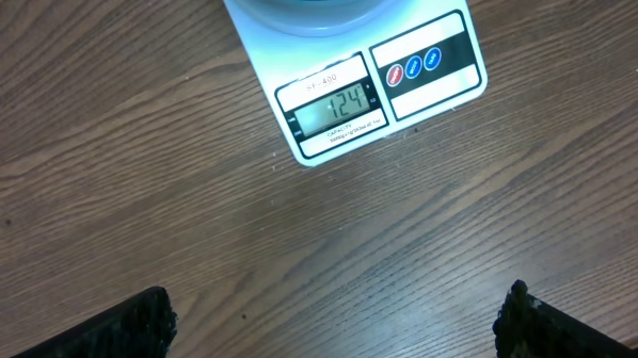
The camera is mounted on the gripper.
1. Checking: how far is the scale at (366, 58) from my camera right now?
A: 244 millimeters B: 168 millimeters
A: 244 millimeters
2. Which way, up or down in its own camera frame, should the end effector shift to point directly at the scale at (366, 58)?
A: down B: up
B: up
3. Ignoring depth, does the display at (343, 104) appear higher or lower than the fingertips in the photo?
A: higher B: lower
A: higher
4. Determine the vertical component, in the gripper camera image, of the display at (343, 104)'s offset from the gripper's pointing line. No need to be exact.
Up by 14 millimeters
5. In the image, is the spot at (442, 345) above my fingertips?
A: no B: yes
A: no
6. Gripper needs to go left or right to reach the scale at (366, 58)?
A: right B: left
A: right
